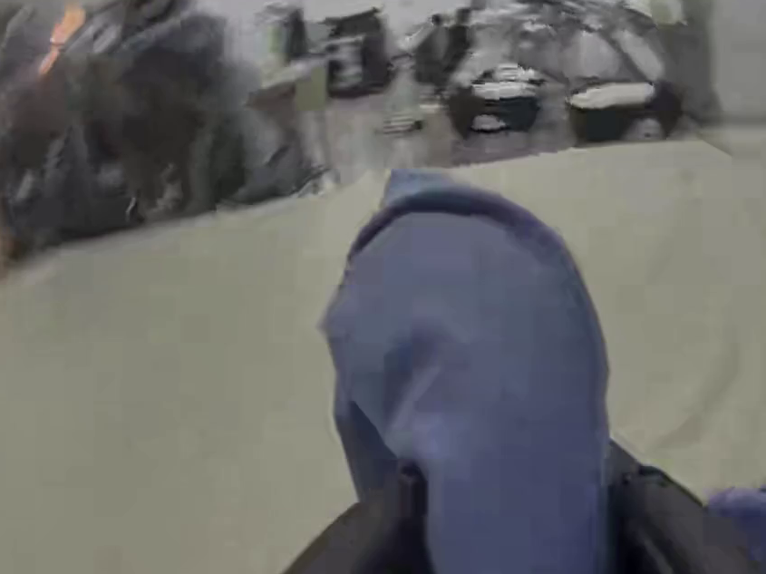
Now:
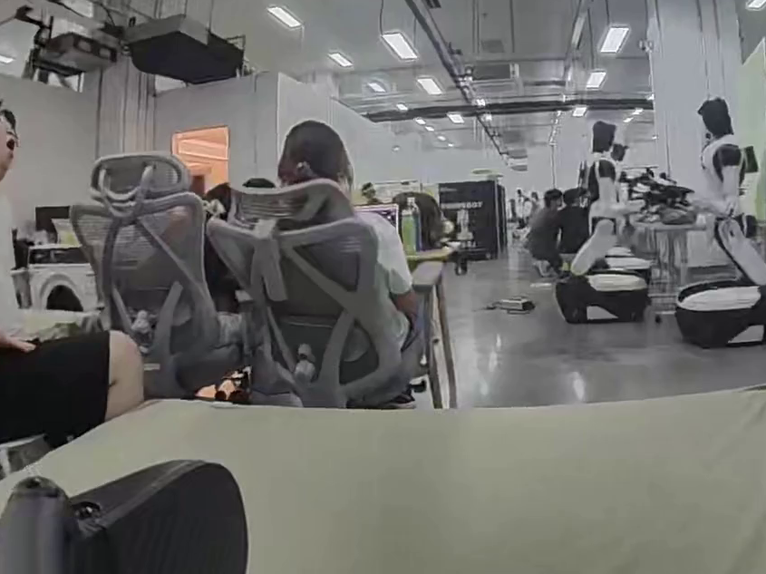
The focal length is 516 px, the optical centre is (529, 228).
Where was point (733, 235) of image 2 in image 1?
[624, 29]
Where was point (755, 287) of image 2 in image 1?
[648, 83]
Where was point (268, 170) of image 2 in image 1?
hidden
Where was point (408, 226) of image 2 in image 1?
[272, 33]
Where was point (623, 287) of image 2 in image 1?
[511, 94]
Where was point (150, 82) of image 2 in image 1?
out of view
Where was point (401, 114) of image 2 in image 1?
out of view
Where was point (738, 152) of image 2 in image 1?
out of view
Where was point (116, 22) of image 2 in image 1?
out of view
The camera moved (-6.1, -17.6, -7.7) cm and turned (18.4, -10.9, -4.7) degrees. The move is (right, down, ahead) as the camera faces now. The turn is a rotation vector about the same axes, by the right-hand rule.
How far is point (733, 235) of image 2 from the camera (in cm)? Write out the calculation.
Match in image 1: (624, 29)
Lens distortion: too large to triangulate
Depth by eye ≈ 309.6 cm
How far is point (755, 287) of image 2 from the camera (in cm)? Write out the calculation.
Match in image 1: (648, 83)
Lens distortion: too large to triangulate
Depth by eye ≈ 301.3 cm
